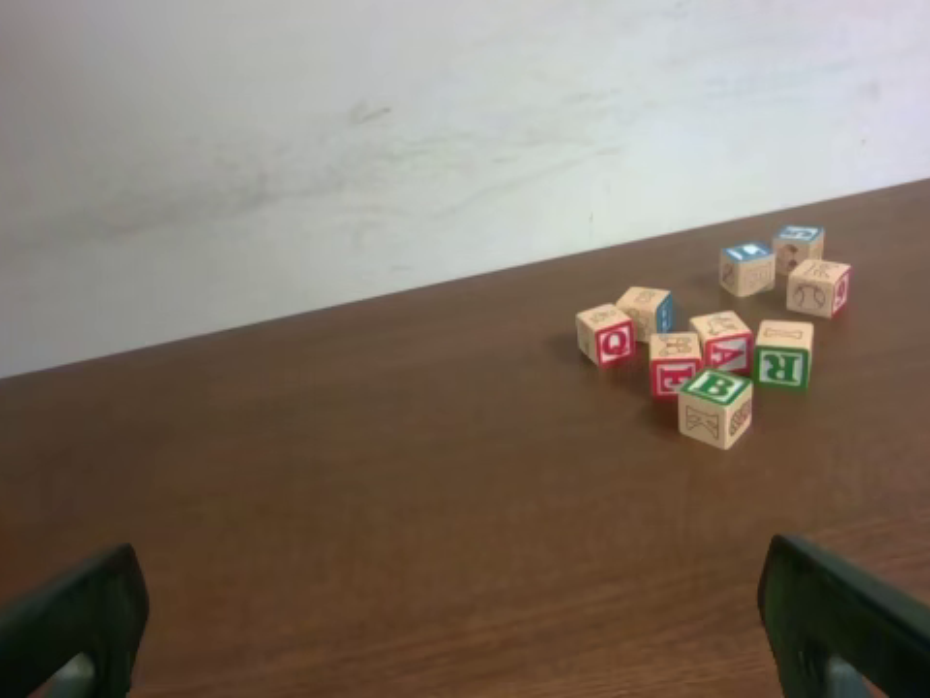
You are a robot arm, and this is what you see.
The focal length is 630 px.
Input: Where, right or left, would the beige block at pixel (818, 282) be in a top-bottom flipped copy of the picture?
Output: right
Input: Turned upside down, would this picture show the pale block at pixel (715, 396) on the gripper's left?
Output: yes
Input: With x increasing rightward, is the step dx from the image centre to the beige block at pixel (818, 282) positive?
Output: yes
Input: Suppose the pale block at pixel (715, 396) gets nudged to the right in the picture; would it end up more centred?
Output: no
